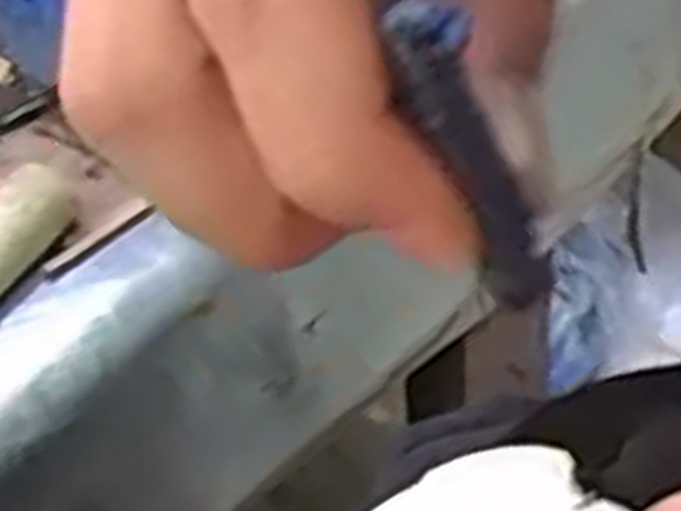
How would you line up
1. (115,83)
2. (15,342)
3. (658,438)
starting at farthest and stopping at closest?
(15,342) > (658,438) > (115,83)

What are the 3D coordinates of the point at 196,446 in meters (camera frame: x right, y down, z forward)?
(-0.047, 0.062, 0.432)

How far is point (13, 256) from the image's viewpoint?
0.392m

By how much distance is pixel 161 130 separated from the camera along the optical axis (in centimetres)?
15.7

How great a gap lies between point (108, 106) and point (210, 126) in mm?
12

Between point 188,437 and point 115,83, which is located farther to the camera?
point 188,437

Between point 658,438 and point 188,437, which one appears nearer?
point 658,438

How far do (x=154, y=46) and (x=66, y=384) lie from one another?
24.4cm

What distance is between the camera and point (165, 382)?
409mm

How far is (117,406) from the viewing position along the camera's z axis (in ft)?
1.298

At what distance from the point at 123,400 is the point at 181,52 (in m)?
0.254

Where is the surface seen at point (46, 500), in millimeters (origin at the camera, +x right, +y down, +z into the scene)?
(-85, 71, 386)

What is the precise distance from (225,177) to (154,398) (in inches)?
10.07

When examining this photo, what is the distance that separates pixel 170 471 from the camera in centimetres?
42.6

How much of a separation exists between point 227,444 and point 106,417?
6.0 centimetres

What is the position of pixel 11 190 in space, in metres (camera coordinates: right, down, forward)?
(-0.101, -0.020, 0.405)

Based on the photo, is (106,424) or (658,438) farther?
(106,424)

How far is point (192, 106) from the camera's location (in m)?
0.157

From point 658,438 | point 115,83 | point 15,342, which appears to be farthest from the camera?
point 15,342

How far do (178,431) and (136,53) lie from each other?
0.280m

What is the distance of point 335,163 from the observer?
0.499 ft

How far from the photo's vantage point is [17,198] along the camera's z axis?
1.323 feet

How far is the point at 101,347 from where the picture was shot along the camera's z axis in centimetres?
39.2
